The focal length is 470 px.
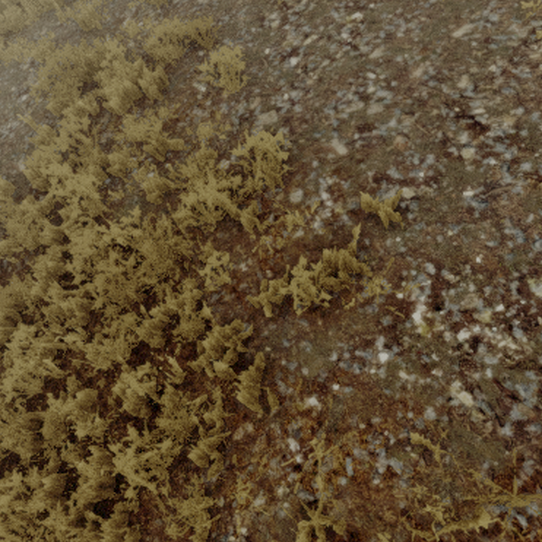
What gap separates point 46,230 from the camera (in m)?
5.74

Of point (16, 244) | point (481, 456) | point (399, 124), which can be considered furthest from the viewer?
point (16, 244)

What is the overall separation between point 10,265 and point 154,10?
496cm

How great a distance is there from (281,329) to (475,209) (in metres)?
2.19

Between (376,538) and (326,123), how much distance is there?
13.5 ft

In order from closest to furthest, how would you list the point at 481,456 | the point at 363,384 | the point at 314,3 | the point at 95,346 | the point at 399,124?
1. the point at 481,456
2. the point at 363,384
3. the point at 95,346
4. the point at 399,124
5. the point at 314,3

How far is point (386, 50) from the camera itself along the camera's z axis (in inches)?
224

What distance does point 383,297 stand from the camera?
453 centimetres

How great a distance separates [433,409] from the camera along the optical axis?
4075 millimetres

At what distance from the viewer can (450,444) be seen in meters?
3.95

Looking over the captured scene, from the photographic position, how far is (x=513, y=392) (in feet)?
13.0

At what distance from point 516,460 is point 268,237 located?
2846 mm

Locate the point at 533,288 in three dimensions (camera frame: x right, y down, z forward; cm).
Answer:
(221, 11, 419)

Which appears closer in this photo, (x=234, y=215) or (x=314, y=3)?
(x=234, y=215)

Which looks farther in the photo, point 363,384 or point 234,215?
point 234,215

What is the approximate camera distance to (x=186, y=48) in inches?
264

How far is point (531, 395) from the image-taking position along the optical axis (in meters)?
3.92

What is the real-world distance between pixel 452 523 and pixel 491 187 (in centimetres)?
289

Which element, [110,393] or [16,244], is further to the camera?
[16,244]

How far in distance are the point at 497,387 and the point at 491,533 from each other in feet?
3.29

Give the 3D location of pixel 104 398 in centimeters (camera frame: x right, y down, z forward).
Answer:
(-176, 129, 497)

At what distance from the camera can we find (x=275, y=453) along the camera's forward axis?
169 inches

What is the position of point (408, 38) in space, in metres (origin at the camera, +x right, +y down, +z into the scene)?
(1.71, -2.93, 5.66)
